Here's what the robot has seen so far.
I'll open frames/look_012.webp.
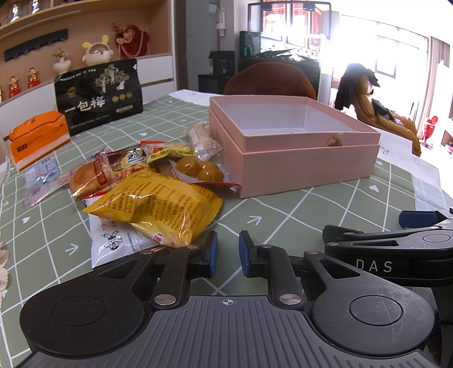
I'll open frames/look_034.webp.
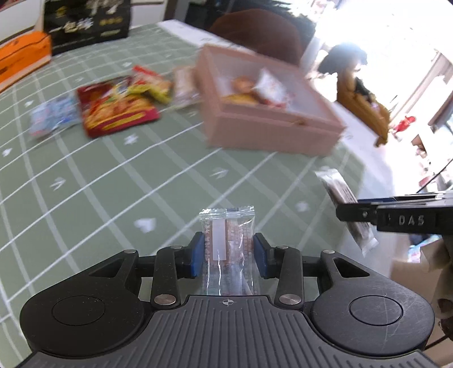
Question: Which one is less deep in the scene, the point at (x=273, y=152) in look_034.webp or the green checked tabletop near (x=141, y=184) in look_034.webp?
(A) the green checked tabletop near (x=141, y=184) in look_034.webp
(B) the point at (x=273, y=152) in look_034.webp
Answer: A

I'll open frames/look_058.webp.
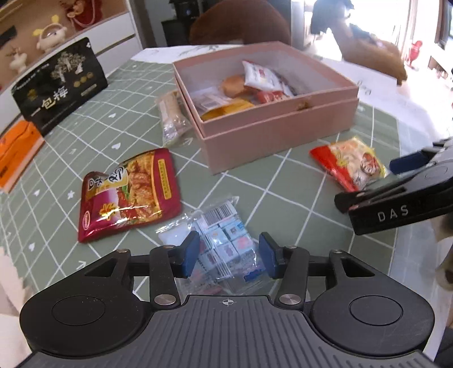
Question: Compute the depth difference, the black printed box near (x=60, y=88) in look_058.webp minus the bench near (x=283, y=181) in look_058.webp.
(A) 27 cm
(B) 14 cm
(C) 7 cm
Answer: B

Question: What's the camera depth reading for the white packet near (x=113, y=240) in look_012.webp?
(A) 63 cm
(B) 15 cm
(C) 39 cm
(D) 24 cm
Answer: B

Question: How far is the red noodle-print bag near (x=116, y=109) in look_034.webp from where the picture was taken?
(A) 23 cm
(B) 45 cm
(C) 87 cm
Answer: A

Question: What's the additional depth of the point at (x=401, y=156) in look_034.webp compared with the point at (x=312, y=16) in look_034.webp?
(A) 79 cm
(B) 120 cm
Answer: B

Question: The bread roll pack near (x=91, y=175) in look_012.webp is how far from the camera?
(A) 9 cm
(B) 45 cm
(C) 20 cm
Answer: C

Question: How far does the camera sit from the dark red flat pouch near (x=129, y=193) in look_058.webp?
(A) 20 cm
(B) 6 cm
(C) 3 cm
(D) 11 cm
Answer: A

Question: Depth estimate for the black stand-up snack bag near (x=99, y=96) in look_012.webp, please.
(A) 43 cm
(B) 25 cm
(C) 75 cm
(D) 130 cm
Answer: A

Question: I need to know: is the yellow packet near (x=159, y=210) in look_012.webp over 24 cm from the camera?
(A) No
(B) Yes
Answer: A

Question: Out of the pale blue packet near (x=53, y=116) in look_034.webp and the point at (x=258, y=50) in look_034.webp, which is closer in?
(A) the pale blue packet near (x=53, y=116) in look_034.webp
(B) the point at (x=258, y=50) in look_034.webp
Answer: A

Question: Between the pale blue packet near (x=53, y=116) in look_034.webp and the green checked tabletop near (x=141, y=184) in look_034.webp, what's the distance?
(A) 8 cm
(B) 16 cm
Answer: B

